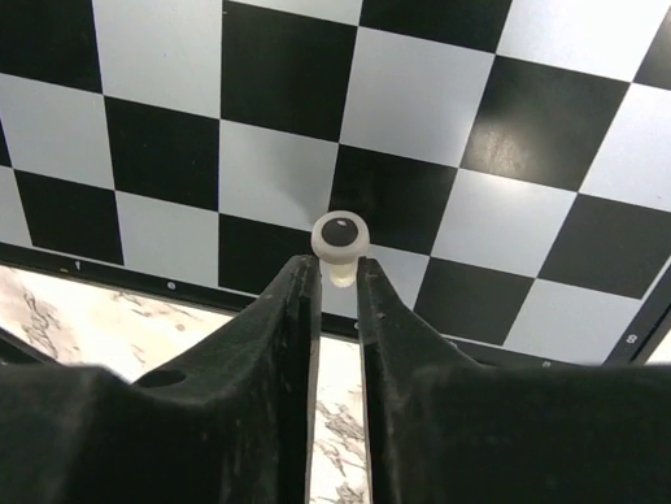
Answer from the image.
- The board at pixel (138,68) - right of the hand or not?
- No.
- Would the board at pixel (138,68) remain out ahead of the end effector after it moves 15 mm forward?
- Yes.
